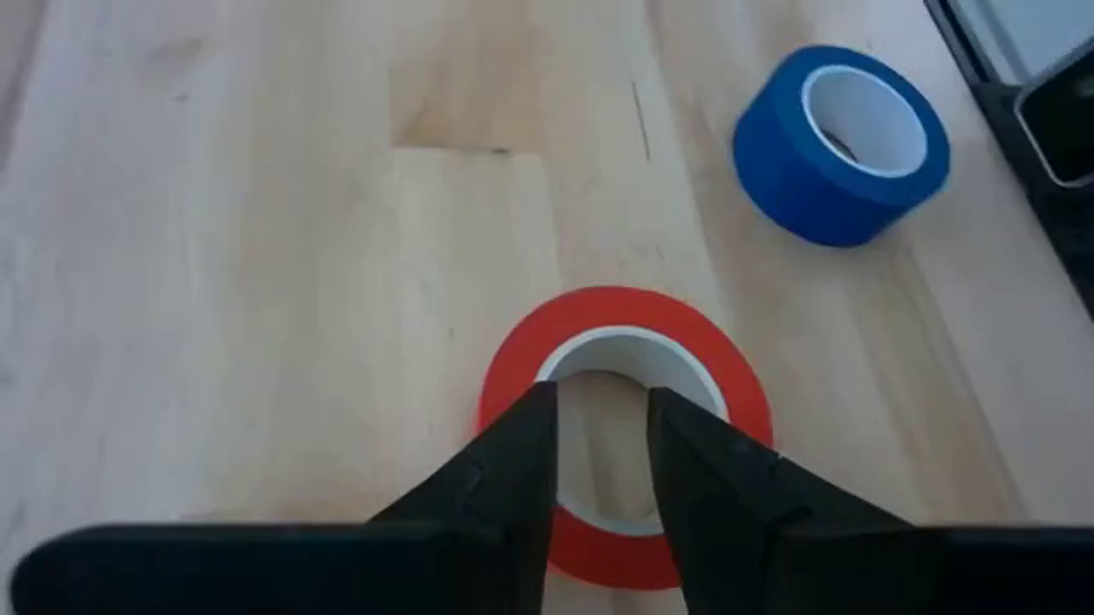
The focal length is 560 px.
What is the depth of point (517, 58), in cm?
17.4
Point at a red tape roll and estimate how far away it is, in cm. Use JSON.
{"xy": [617, 561], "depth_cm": 10.6}
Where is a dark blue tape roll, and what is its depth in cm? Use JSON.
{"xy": [833, 195], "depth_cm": 15.7}
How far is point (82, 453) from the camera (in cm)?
10.9
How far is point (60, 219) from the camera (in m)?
0.125
